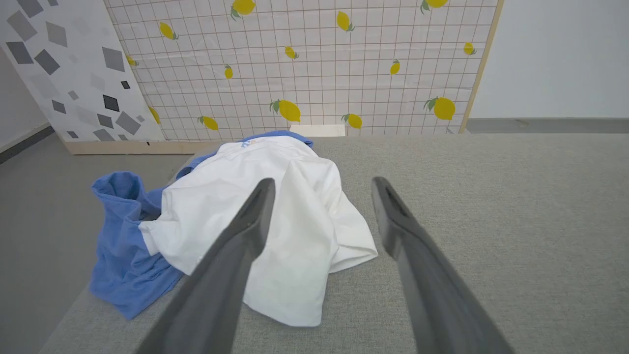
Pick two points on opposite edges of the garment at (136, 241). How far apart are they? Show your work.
Real span: about 15.4 cm
Endpoints: (135, 315), (138, 176)
Apparent span = sqrt((138 - 135)^2 + (315 - 176)^2) = 139 px
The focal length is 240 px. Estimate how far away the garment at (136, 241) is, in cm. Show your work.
Depth = focal length * real span / apparent span = 240 * 15.4 / 139 = 26.6 cm
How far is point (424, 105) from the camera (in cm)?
90.3
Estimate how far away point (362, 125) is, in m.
0.97
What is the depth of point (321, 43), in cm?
80.3
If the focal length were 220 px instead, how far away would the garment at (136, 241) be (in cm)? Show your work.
Depth = focal length * real span / apparent span = 220 * 15.4 / 139 = 24.4 cm
